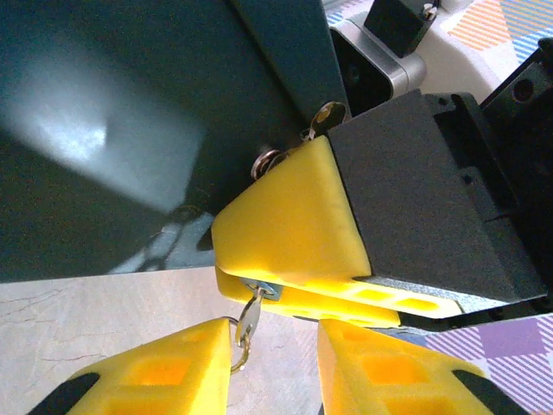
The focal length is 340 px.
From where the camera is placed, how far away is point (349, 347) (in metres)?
0.073

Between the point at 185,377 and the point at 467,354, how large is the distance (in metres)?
0.660

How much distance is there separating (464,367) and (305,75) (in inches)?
2.86

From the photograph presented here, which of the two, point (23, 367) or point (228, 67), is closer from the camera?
point (228, 67)

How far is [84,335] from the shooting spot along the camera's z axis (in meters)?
0.149

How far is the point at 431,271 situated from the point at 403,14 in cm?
10.2

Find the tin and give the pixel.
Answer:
(130, 130)

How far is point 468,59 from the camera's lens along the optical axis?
0.124 meters

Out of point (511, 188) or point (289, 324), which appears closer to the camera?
point (511, 188)

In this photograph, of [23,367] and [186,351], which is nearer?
[186,351]

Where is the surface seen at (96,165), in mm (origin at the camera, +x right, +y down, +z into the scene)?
(-34, -8, 66)

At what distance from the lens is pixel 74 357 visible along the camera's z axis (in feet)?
0.467

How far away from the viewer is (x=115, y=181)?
0.072m

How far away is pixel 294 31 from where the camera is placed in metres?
0.072

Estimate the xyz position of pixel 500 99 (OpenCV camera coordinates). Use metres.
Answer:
(0.067, -0.032, 0.098)

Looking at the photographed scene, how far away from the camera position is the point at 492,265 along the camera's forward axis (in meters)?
0.076

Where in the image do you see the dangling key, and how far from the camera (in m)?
(248, 321), 0.101 m

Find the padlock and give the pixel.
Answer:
(270, 162)

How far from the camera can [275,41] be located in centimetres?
7.1
